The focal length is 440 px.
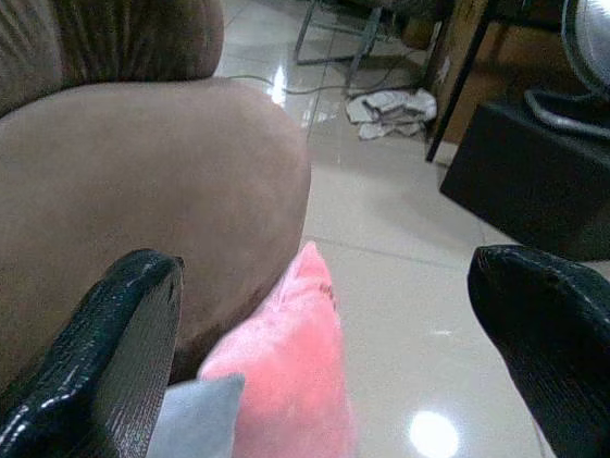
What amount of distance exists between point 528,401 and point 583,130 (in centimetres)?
121.6

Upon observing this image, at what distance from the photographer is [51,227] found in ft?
1.618

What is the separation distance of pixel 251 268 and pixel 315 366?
140mm

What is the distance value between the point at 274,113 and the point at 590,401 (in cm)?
77.4

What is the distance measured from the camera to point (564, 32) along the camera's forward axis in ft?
3.473

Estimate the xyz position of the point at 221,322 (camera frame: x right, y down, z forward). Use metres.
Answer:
(-0.093, 0.104, 0.491)

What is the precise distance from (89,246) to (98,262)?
0.081 ft

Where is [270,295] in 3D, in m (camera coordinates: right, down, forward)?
(-0.044, 0.084, 0.556)

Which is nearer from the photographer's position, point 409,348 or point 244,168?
point 244,168

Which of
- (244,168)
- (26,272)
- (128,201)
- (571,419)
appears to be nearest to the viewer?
(571,419)

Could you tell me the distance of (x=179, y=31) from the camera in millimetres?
816

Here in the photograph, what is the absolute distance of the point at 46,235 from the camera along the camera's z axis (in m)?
0.485

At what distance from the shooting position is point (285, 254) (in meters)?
0.591

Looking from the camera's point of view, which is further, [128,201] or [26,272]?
[128,201]

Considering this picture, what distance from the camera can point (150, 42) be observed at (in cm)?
81.7

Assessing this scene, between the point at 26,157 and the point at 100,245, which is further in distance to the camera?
the point at 26,157

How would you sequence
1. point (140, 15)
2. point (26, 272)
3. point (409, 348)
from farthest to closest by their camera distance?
point (409, 348)
point (140, 15)
point (26, 272)

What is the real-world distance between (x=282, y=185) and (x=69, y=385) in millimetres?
598

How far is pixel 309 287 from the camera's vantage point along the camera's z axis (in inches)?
23.29

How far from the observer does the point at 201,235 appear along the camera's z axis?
0.532 m

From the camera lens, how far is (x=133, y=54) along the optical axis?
2.689 ft

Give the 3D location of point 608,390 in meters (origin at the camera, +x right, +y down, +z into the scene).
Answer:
(0.043, 0.023, 0.064)

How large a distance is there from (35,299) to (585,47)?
3.979ft
